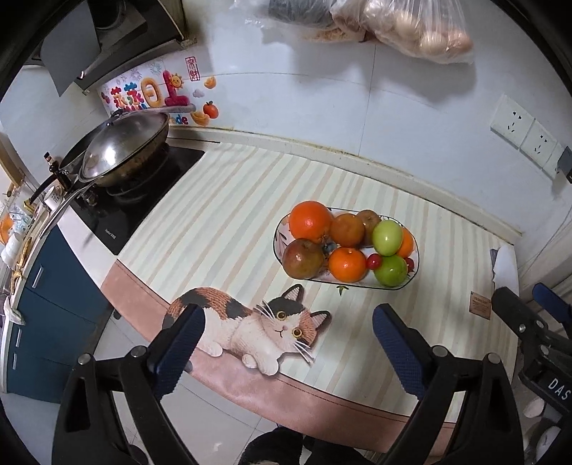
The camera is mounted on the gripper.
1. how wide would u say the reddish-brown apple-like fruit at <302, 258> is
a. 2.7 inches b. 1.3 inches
a
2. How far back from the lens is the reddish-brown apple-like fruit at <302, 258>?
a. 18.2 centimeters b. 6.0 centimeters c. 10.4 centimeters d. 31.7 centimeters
d
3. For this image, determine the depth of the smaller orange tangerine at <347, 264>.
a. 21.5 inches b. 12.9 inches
b
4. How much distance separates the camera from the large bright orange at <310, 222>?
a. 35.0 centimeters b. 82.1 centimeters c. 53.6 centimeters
a
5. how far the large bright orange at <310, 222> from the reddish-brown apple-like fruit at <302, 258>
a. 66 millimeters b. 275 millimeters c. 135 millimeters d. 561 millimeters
a
